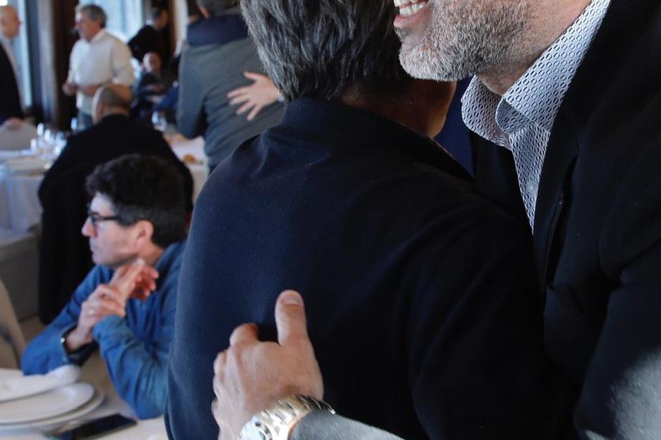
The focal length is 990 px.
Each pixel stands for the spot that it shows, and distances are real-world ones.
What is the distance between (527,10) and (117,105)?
479 cm

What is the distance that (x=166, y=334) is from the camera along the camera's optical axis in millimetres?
2548

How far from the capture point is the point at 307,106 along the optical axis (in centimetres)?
112

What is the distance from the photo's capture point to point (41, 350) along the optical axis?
2802mm

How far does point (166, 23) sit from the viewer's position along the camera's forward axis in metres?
15.0

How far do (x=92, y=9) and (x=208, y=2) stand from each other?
17.3 feet

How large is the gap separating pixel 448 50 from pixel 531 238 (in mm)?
212

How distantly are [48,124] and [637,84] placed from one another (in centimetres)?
1193

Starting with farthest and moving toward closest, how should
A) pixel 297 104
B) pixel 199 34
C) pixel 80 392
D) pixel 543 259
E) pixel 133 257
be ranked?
1. pixel 199 34
2. pixel 133 257
3. pixel 80 392
4. pixel 297 104
5. pixel 543 259

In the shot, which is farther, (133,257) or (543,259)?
(133,257)

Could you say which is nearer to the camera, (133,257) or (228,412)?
(228,412)

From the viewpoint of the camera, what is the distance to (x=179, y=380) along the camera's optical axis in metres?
1.18

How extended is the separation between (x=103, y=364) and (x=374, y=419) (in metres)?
1.87

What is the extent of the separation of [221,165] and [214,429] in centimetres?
28

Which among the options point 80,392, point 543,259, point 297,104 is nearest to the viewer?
point 543,259

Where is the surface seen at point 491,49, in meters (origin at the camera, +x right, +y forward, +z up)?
(0.15, 0.92, 0.16)

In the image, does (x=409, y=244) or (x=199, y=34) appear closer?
(x=409, y=244)

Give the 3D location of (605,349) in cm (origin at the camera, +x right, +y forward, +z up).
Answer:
(20, 72, -10)

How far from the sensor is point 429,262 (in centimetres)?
95

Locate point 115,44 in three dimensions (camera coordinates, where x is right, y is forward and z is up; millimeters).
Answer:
(-2012, 9759, 1682)

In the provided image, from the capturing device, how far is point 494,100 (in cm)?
110

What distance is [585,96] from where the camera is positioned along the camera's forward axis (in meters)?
0.85

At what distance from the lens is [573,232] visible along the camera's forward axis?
808 mm
